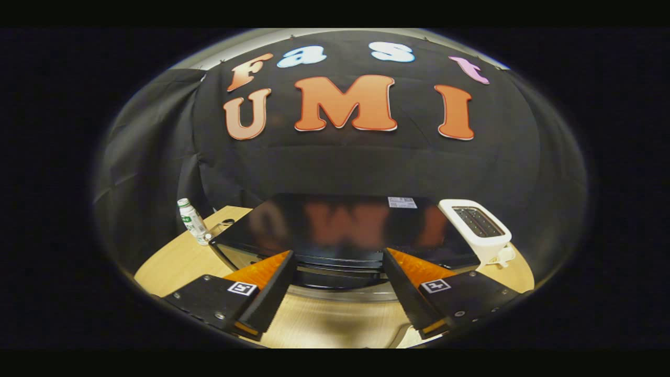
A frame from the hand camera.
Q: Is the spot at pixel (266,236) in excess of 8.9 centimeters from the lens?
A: Yes
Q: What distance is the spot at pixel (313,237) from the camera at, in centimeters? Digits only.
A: 21.9
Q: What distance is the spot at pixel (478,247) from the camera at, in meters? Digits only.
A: 0.213
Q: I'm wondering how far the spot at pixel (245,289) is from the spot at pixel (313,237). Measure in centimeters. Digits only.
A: 14.7
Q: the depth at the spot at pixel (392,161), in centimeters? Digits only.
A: 57.9
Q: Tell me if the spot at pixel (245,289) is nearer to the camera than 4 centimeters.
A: No
